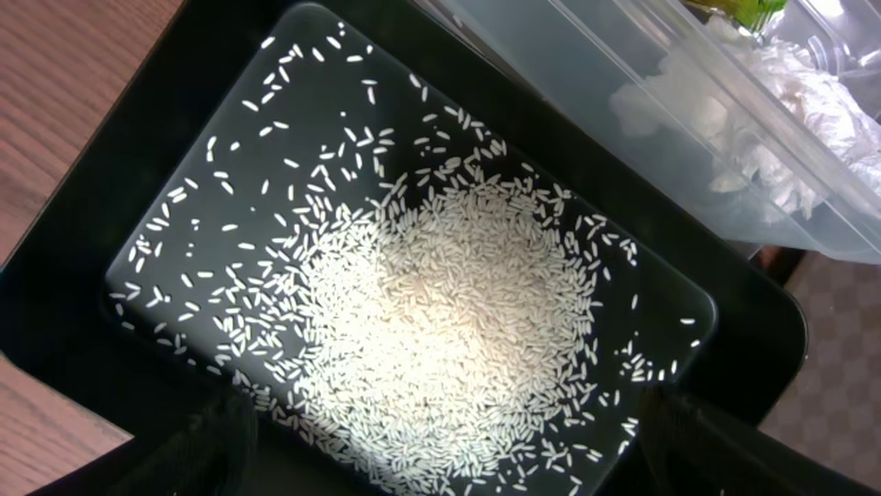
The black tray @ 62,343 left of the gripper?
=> yep
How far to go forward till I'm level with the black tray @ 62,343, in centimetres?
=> 6.8 centimetres
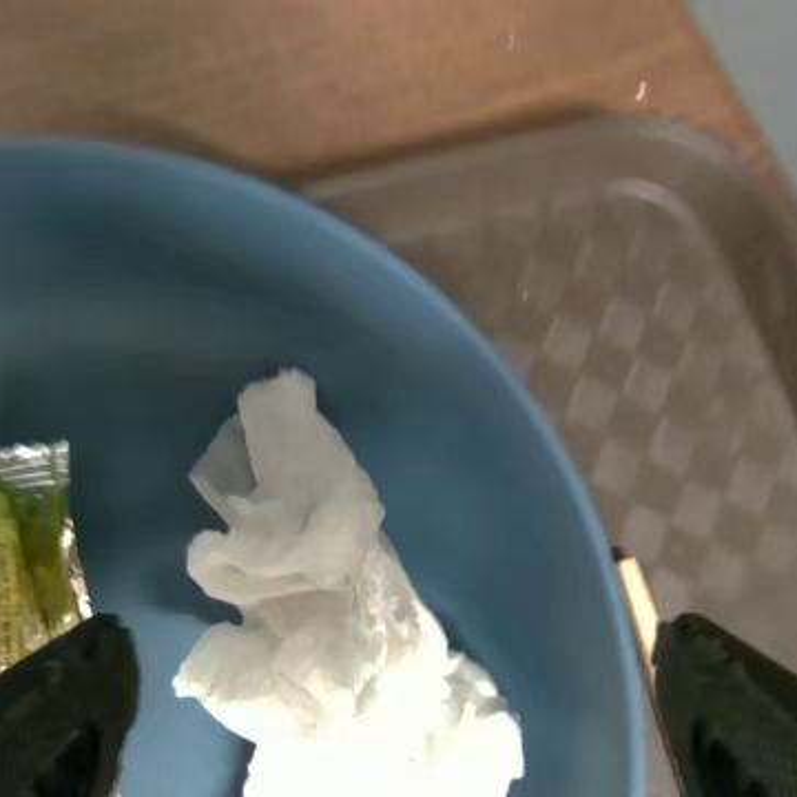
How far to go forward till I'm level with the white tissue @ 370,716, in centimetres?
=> 2.4 centimetres
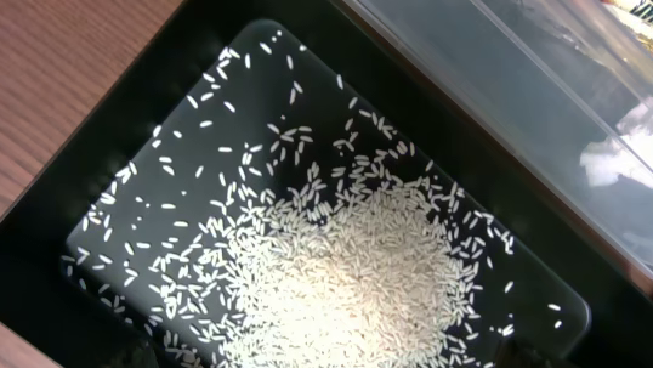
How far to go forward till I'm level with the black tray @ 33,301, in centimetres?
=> 8.2 centimetres
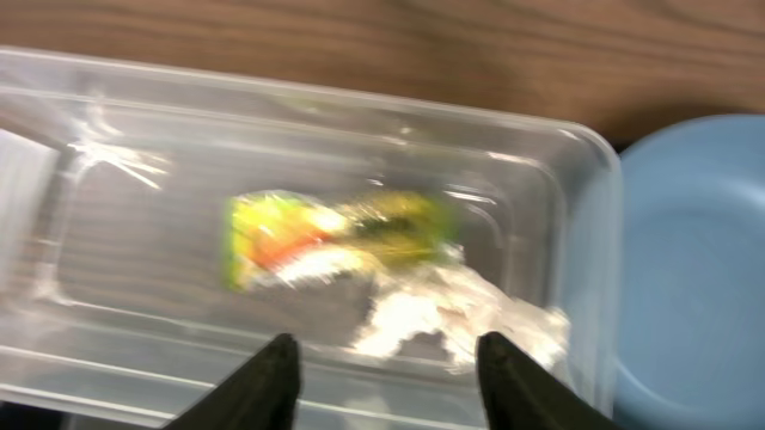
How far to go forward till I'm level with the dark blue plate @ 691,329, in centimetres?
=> 10.6 centimetres
